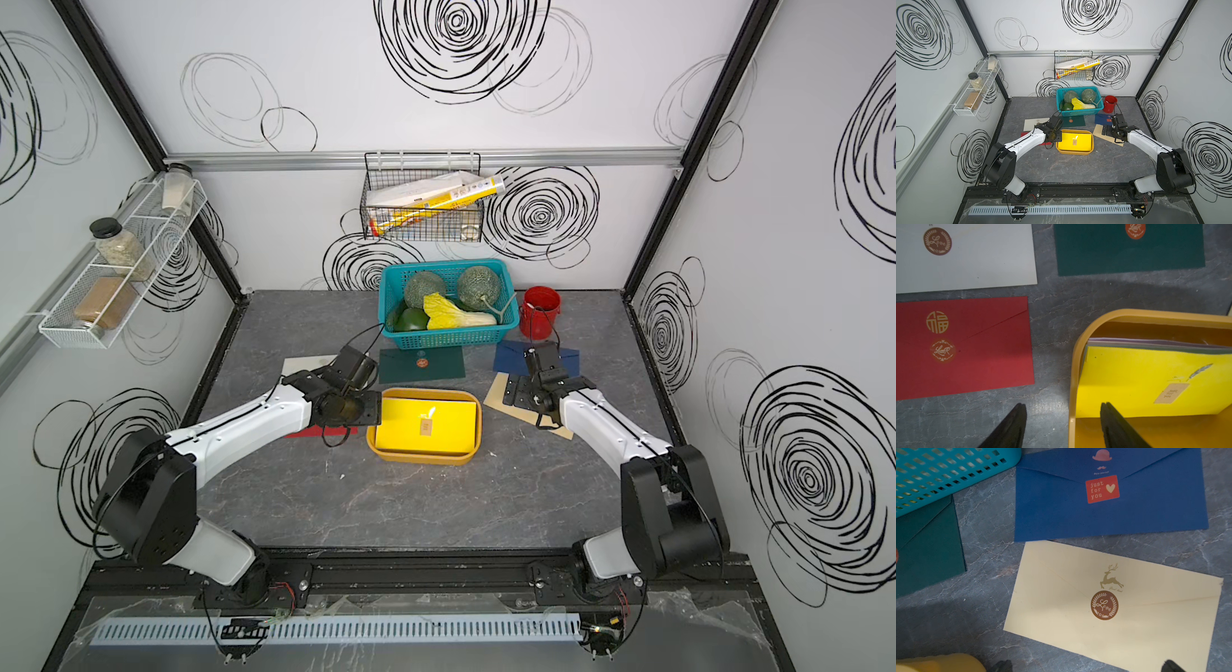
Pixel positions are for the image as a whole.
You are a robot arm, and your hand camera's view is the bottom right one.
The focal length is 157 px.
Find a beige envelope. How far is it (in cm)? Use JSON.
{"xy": [1109, 634], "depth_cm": 17.1}
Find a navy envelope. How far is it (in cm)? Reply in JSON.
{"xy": [1109, 515], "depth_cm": 18.0}
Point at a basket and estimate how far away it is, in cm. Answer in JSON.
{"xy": [915, 476], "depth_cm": 16.5}
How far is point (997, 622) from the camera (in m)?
0.190
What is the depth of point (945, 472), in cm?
17.2
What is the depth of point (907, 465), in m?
0.150
